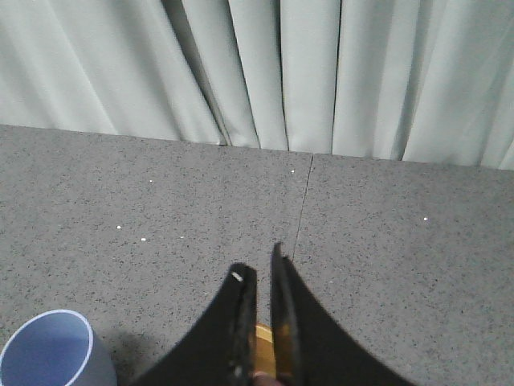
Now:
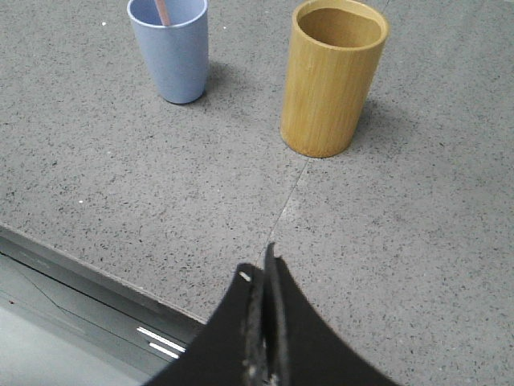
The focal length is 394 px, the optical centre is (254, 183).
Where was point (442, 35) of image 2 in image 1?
[367, 230]
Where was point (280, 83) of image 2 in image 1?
hidden
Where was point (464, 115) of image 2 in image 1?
[412, 353]
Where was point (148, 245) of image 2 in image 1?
out of view
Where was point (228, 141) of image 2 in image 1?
out of view
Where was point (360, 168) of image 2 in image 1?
out of view
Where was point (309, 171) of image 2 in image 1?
out of view
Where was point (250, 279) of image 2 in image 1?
on the gripper
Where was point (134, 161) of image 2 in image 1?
out of view
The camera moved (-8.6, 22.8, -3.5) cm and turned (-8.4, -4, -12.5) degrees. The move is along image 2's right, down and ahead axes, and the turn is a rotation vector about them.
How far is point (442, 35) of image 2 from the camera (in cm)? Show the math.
In image 1: (367, 230)
Lens distortion: small
Without the rotation = (367, 230) rotated by (8.4, 4, 12.5) degrees = (389, 199)
Shift in y = 199 − 35 = 164 px
Pixels from centre = 199 − 183 = 16 px
Depth = (focal length × move down − pixels from centre × move ahead) ÷ shift = (394 × 22.8 − 16 × (-3.5)) ÷ 164 = (8983.2 − (-56)) ÷ 164 = 9039.2 ÷ 164 = 55.1 cm
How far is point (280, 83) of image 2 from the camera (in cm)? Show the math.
In image 1: hidden, so can't triangulate
Depth by eye ≈ 49.1 cm
